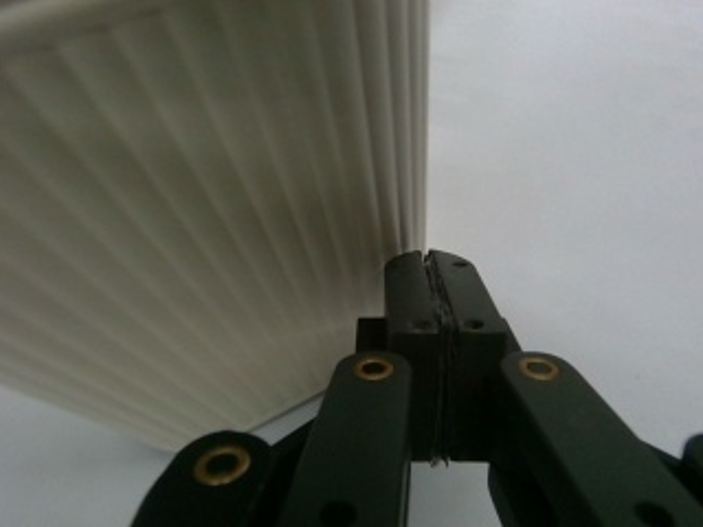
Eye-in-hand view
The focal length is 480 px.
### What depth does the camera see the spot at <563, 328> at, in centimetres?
13.9 centimetres

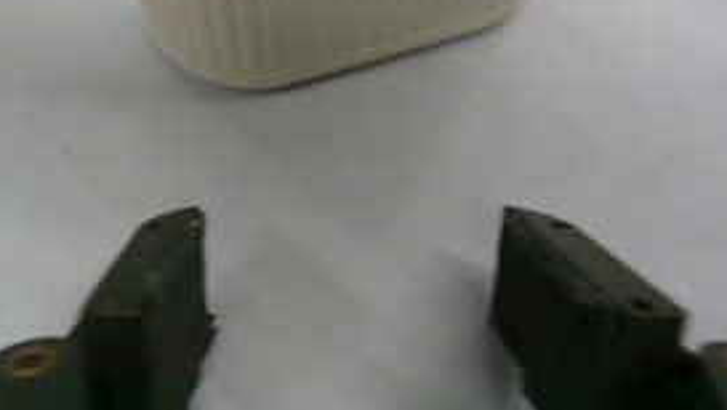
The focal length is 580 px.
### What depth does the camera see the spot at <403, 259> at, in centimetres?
11.7 centimetres

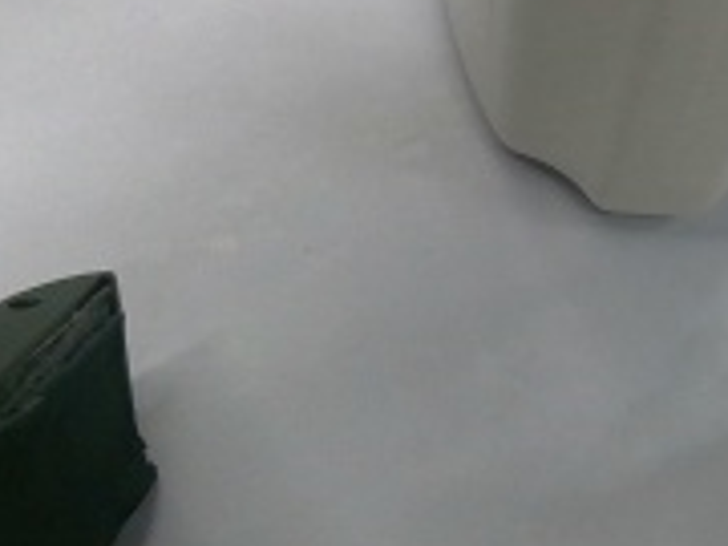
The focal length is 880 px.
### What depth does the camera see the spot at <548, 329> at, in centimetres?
10.9 centimetres

